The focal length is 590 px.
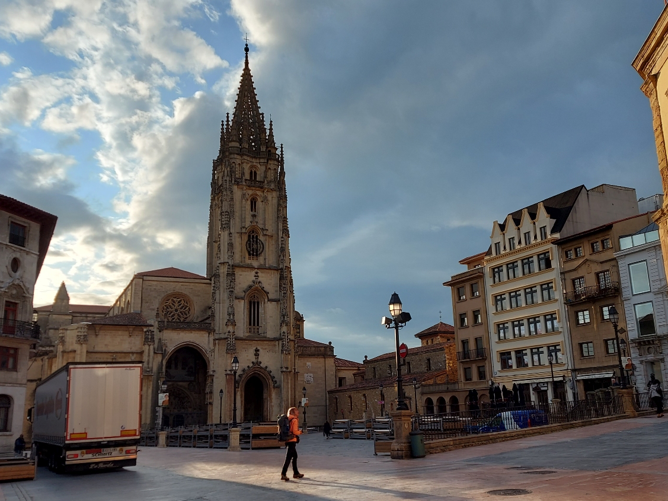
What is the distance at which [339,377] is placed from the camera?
243ft

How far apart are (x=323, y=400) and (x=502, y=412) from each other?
44.1 m

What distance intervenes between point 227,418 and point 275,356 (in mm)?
7890

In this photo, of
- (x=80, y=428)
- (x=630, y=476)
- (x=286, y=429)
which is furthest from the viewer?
(x=80, y=428)

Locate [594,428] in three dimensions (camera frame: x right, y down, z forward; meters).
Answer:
(9.75, 6.66, 22.42)

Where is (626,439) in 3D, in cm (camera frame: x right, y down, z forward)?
(844, 546, 1731)

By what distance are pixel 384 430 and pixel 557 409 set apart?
24.0 ft

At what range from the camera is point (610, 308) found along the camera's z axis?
3849cm

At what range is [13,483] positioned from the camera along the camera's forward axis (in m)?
17.4

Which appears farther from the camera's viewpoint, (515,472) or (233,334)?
(233,334)

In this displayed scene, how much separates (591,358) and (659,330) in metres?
5.63

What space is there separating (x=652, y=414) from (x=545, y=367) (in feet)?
65.9

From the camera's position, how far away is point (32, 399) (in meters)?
50.4

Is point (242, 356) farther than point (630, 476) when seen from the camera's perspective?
Yes

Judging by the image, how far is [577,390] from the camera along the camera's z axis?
4299 centimetres

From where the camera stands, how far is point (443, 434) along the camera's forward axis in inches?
844

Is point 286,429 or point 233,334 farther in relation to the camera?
point 233,334

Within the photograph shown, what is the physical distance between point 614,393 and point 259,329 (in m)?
38.9

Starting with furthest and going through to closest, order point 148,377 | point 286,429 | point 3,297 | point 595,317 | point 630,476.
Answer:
point 148,377
point 595,317
point 3,297
point 286,429
point 630,476

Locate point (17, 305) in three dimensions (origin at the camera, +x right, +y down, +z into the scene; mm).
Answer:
(-18519, 3225, 33956)

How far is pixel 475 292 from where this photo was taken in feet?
178

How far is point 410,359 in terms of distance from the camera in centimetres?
6238

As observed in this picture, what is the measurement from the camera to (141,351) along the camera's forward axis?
175ft
